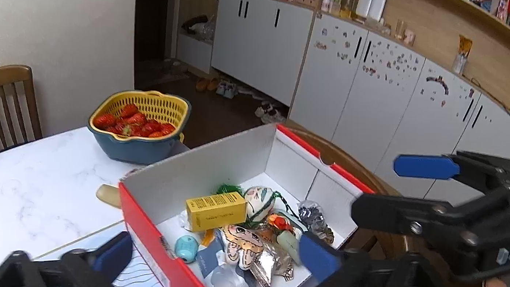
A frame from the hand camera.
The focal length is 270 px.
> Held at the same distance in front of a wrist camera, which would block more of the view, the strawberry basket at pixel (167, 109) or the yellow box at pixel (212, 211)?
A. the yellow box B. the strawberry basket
B. the strawberry basket
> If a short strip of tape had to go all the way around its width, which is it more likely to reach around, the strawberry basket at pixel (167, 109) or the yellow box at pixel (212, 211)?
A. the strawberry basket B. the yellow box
B. the yellow box
